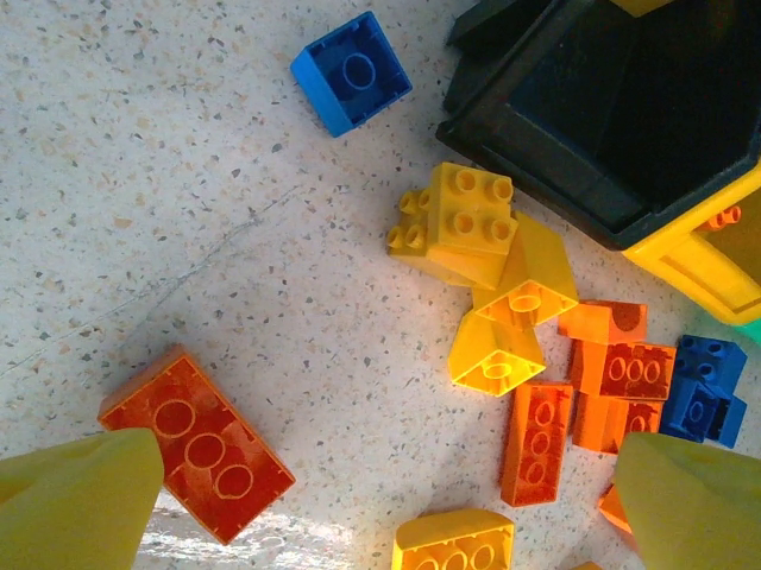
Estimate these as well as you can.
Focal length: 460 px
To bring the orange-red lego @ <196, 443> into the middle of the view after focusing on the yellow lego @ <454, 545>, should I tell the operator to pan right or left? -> left
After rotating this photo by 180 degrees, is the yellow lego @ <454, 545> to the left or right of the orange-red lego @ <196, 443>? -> left
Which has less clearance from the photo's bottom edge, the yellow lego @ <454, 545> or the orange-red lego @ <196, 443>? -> the yellow lego
